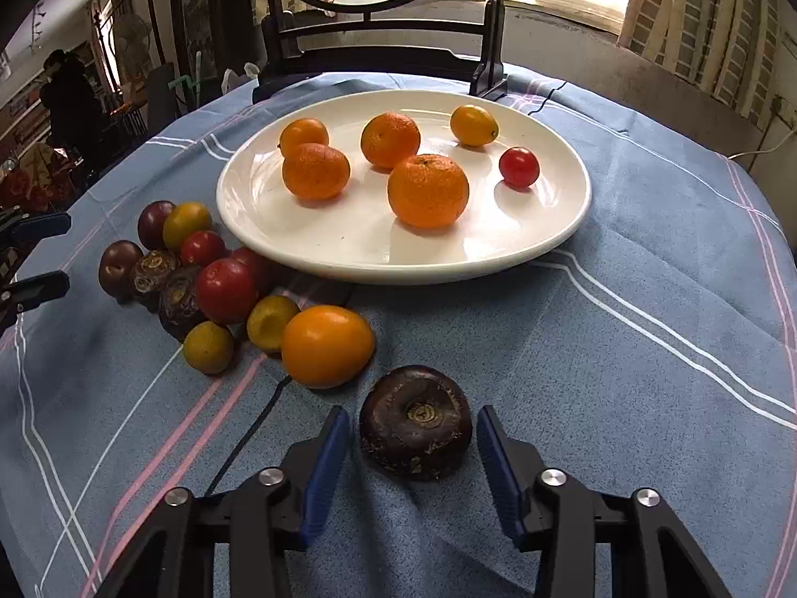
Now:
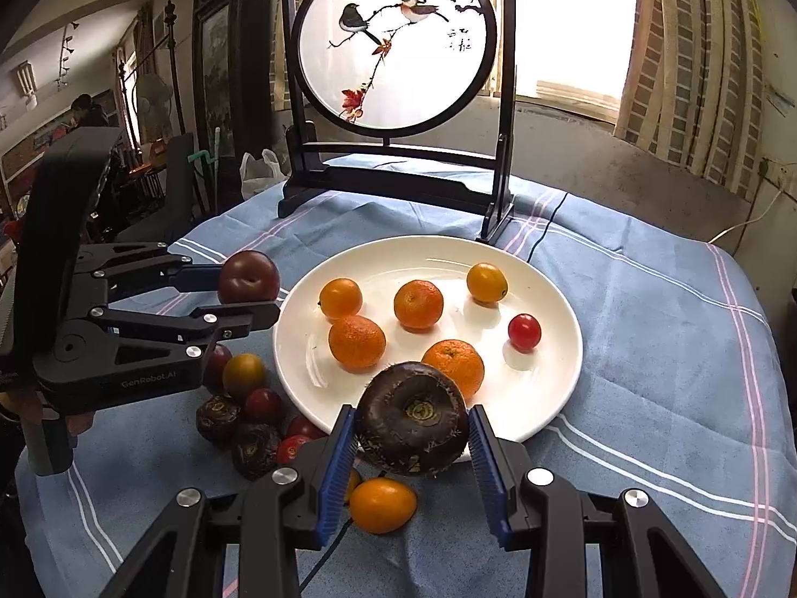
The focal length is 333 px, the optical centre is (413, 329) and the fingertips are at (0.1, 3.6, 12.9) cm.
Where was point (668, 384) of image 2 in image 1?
[689, 255]
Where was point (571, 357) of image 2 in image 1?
[577, 192]
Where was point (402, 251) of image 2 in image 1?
[377, 104]
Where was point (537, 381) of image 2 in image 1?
[537, 216]
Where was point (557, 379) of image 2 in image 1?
[560, 211]
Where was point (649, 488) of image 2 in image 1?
[684, 363]
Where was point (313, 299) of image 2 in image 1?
[273, 144]
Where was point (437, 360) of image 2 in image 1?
[407, 170]
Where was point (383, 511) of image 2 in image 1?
[328, 352]
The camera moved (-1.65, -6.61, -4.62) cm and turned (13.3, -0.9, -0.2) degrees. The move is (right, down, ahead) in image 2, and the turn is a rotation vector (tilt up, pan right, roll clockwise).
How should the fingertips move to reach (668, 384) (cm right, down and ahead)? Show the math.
Match in image 1: (689, 255)
Lens distortion: too large to triangulate
Depth by eye ≈ 24.6 cm
Right of the camera ≈ 24.3 cm
Down from the camera ≈ 5.2 cm
From the fingertips = (right, down, depth) - fingertips = (24.3, 5.2, 24.6) - (0.1, 3.6, 12.9) = (24.2, 1.6, 11.7) cm
Between the fingers? no
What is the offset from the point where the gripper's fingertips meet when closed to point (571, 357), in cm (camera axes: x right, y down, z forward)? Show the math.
Match in image 1: (577, 192)
Lens distortion: too large to triangulate
Depth by eye ≈ 24.0 cm
Right of the camera ≈ 12.4 cm
Down from the camera ≈ 2.2 cm
From the fingertips = (right, down, depth) - fingertips = (12.4, 2.2, 24.0) - (0.1, 3.6, 12.9) = (12.3, -1.4, 11.1) cm
Between the fingers? no
